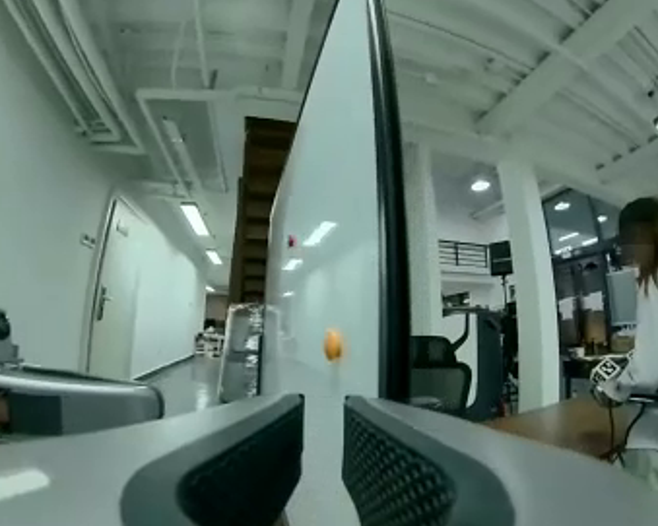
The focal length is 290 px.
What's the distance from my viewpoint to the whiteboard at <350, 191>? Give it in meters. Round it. About 0.24 m.
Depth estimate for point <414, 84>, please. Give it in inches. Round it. Approximately 73 in.
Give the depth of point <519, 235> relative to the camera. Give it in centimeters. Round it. Estimated at 214 cm.
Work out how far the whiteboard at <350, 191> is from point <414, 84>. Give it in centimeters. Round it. Best guess: 210 cm.
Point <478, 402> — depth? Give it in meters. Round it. I'd estimate 2.03 m.
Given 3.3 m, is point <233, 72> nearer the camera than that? yes
